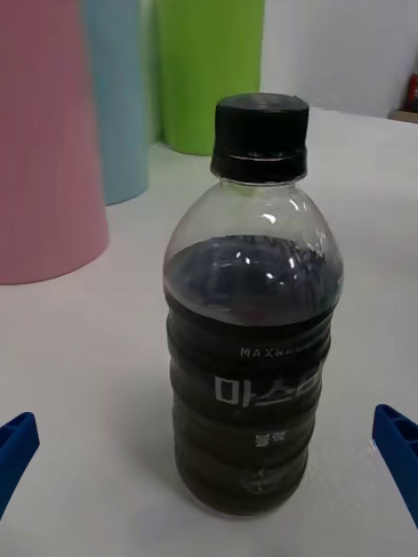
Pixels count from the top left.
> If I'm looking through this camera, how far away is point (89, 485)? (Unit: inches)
Roughly 9in.
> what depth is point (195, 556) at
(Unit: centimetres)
Roughly 20cm.
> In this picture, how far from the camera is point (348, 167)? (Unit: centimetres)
Roughly 67cm.
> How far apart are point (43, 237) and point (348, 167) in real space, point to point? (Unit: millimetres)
Roughly 469mm.
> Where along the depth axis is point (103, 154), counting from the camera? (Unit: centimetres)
Roughly 51cm.
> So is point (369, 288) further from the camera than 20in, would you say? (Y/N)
N.
